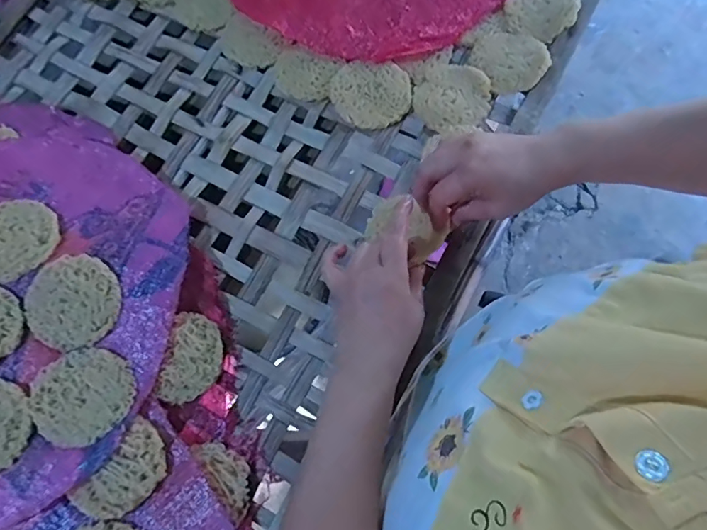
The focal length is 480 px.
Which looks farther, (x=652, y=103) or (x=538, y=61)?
(x=652, y=103)

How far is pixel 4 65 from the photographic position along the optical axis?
577mm

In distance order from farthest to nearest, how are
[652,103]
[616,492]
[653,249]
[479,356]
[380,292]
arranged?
[652,103] → [653,249] → [380,292] → [479,356] → [616,492]

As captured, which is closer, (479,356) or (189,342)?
(479,356)

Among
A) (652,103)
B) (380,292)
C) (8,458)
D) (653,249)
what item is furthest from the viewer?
(652,103)

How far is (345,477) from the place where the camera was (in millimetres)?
338

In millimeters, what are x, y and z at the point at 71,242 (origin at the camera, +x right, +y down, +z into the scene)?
(-257, -20, 466)

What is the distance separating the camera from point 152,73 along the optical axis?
0.55 meters

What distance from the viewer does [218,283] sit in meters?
0.46

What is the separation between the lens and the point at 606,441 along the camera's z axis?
203 millimetres

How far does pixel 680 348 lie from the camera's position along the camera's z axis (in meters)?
0.22

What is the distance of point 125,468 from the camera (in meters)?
0.41

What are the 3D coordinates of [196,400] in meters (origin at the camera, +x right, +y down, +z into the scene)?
(-0.135, 0.118, 0.431)

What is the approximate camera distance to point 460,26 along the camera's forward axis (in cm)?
50.5

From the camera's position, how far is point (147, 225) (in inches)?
18.60

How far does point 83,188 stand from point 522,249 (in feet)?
3.78

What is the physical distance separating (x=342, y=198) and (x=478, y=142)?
0.15 m

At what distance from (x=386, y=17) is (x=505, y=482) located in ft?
1.55

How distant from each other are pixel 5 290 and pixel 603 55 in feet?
5.43

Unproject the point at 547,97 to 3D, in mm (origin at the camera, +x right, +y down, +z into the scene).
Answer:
(199, -171, 478)

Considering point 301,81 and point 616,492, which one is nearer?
point 616,492

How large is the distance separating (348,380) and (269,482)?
0.13 m

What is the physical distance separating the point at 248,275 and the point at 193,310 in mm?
58
